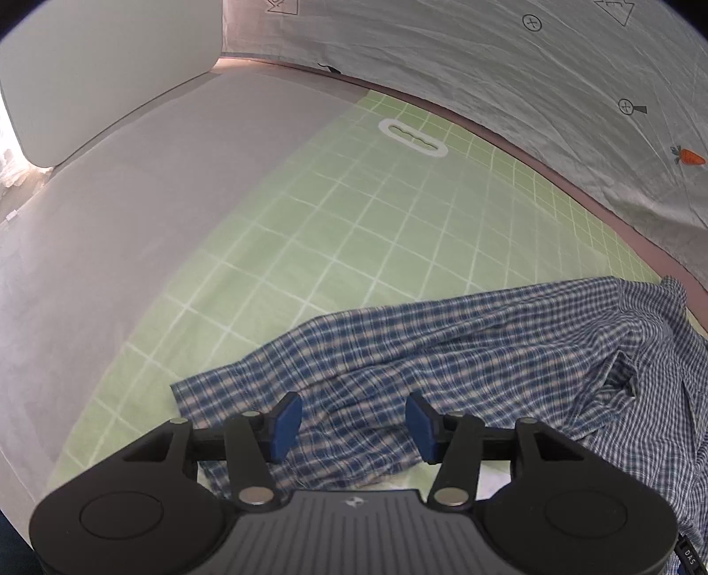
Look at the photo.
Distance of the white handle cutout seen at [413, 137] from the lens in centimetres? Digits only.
38.8
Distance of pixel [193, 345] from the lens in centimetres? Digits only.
20.7
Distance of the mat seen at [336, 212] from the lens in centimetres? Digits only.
28.8
